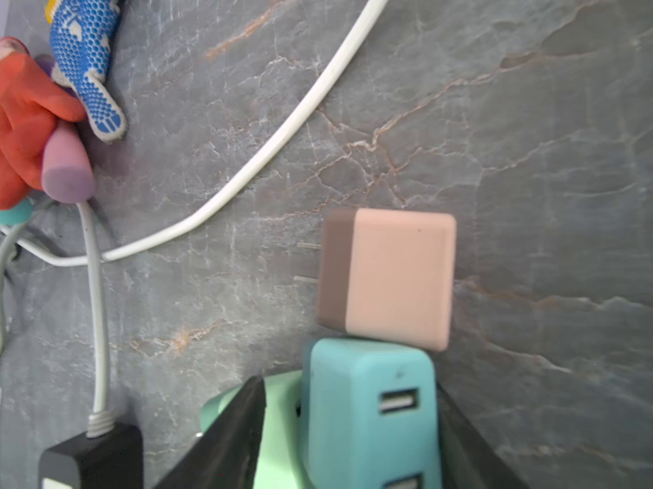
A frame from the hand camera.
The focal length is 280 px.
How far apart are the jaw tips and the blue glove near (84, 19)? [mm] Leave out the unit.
310
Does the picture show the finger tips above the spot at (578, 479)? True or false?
true
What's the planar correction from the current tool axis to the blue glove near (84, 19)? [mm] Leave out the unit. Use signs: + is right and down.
(-195, -132)
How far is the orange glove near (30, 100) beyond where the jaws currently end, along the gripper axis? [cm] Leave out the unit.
18.8
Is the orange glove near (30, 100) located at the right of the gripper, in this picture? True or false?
false
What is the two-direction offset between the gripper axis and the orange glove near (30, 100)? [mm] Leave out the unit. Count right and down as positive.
(-249, -79)
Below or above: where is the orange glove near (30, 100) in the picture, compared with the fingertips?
above
